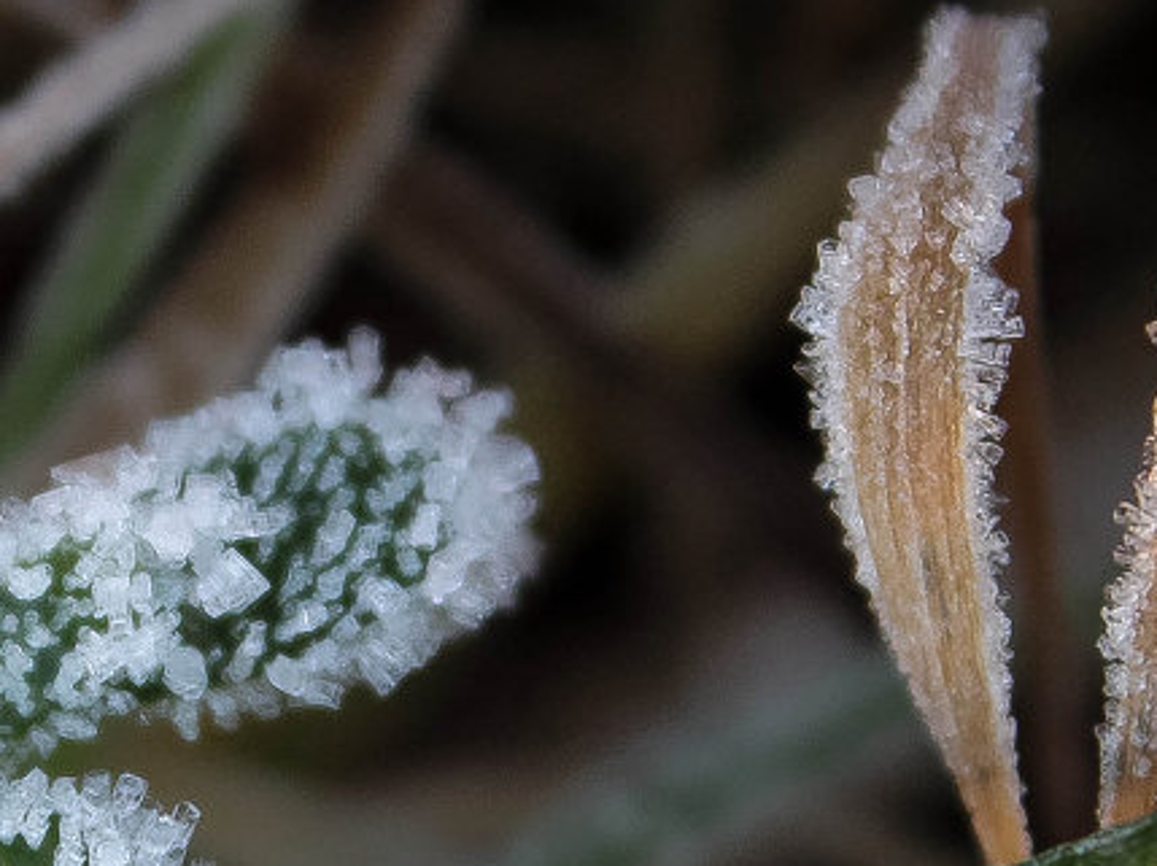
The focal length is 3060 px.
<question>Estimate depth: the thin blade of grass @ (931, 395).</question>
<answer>5.8 cm.</answer>
